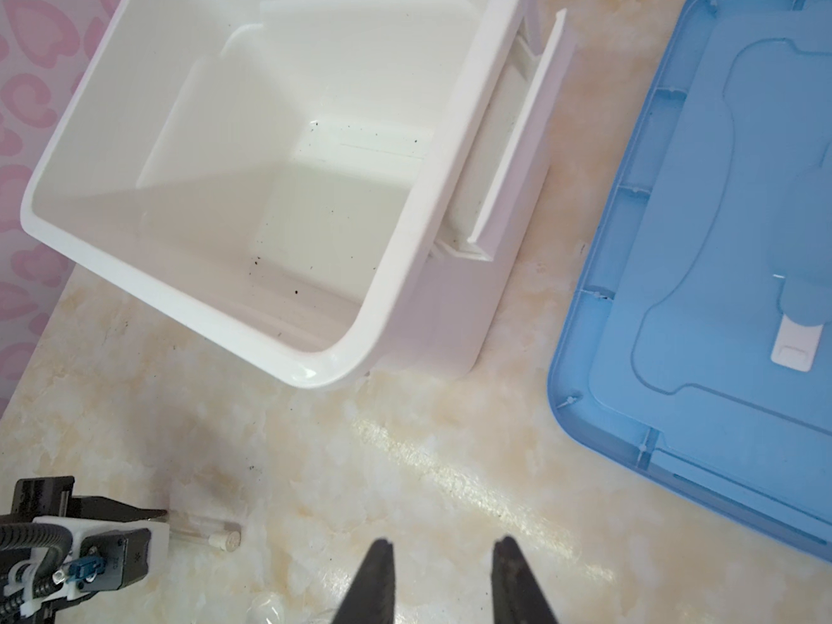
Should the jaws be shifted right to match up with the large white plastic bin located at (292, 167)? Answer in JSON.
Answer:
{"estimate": false}
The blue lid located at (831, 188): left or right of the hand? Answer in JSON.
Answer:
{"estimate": "right"}
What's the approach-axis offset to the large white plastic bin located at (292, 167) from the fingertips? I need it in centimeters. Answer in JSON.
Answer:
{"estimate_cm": 40.9}
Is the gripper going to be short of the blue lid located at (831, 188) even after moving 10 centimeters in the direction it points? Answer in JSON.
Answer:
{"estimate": true}
